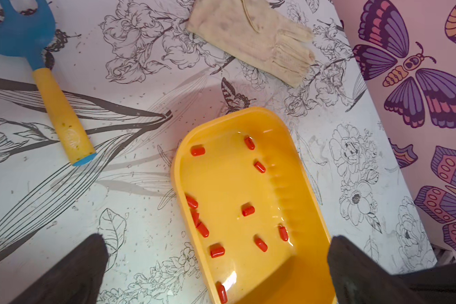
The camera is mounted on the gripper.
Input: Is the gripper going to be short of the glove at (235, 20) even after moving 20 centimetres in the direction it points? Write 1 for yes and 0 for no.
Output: 1
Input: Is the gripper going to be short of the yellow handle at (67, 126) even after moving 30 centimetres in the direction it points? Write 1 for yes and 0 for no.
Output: 0
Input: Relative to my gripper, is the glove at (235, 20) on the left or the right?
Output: Should be right.
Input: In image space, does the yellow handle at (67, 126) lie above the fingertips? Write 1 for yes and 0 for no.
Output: 1.
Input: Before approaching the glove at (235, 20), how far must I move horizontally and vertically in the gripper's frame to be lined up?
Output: Aligning the claw with the glove at (235, 20) in the end effector's frame takes 29 millimetres to the right and 53 millimetres up.
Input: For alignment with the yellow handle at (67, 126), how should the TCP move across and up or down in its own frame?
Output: The alignment correction needed for the yellow handle at (67, 126) in the gripper's frame is 154 millimetres to the left and 24 millimetres down.
